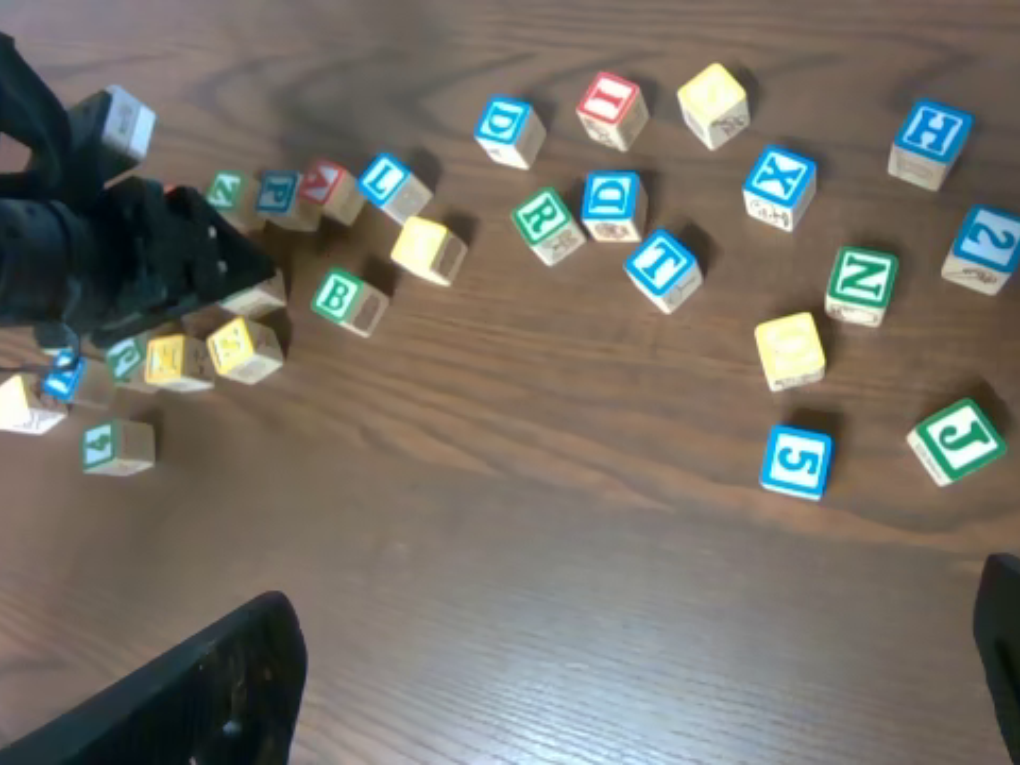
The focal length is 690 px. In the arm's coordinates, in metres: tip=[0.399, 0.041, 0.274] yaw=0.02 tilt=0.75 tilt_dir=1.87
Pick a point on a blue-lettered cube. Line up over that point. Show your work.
Blue-lettered cube: at (780, 183)
Spot straight below the gripper: (753, 597)
Gap right in the image: about 0.028 m
Gap up in the image: about 0.214 m
Image right, in the arm's axes = (cos(yaw), sin(yaw)) = (cos(0.02), sin(0.02)) = (1.000, 0.020)
Image up, in the arm's axes = (-sin(yaw), cos(yaw)) = (-0.020, 1.000)
Move = gap right * image right + gap up * image up = 0.028 * (1.000, 0.020) + 0.214 * (-0.020, 1.000) = (0.024, 0.215) m
Target = tip + move = (0.399, 0.041) + (0.024, 0.215) = (0.423, 0.256) m
Distance to move = sqrt(0.024^2 + 0.215^2) = 0.216 m
Lined up to begin with (within 0.02 m)? 0.216 >= 0.02, so no
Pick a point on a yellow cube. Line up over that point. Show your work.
Yellow cube: at (785, 336)
Spot straight below the gripper: (753, 597)
Gap right in the image: about 0.025 m
Gap up in the image: about 0.129 m
Image right, in the arm's axes = (cos(yaw), sin(yaw)) = (cos(0.02), sin(0.02)) = (1.000, 0.020)
Image up, in the arm's axes = (-sin(yaw), cos(yaw)) = (-0.020, 1.000)
Move = gap right * image right + gap up * image up = 0.025 * (1.000, 0.020) + 0.129 * (-0.020, 1.000) = (0.022, 0.130) m
Target = tip + move = (0.399, 0.041) + (0.022, 0.130) = (0.421, 0.171) m
Distance to move = sqrt(0.022^2 + 0.130^2) = 0.132 m
Lined up to begin with (within 0.02 m)? 0.132 >= 0.02, so no
